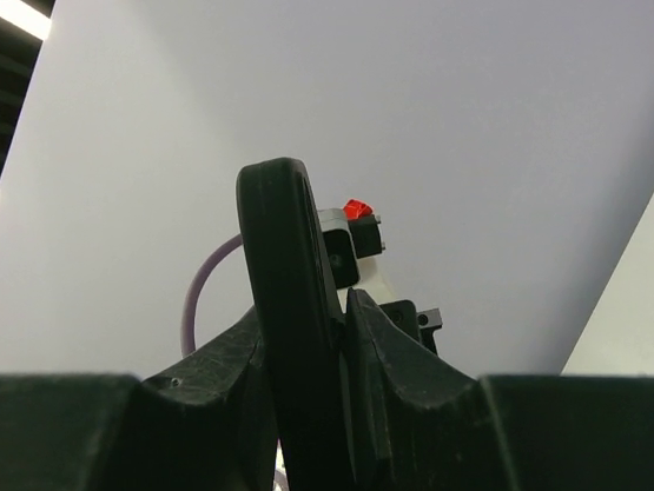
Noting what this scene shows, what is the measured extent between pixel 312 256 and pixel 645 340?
0.617 metres

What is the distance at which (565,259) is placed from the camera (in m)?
0.719

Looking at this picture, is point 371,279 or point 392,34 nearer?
point 371,279

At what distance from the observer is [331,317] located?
0.102 m

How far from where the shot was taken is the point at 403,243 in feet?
2.367

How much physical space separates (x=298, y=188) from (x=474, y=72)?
0.687m

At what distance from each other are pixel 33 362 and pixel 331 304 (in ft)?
2.675

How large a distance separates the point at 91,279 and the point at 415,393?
30.21 inches

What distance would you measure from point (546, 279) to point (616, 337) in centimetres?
13.9

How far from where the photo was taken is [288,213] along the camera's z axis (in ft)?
0.318

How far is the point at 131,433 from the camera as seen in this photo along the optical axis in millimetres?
38

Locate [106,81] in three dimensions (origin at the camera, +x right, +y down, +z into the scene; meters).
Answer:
(-0.338, -0.251, 0.702)

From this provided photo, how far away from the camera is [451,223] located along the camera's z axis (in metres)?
0.717

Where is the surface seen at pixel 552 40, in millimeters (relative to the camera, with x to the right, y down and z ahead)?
(339, -309, 690)

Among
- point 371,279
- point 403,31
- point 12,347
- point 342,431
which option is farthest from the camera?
point 12,347

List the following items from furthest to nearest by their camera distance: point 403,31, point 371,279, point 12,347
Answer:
point 12,347 → point 403,31 → point 371,279

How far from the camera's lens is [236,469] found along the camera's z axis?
6.6cm

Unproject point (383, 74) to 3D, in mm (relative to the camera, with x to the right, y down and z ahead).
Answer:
(86, -259, 698)

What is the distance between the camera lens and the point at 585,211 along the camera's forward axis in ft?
2.336

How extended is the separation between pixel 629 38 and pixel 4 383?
872 mm

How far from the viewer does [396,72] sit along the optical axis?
0.697 metres

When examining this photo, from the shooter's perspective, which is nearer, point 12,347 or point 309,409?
point 309,409

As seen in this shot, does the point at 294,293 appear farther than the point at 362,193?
No
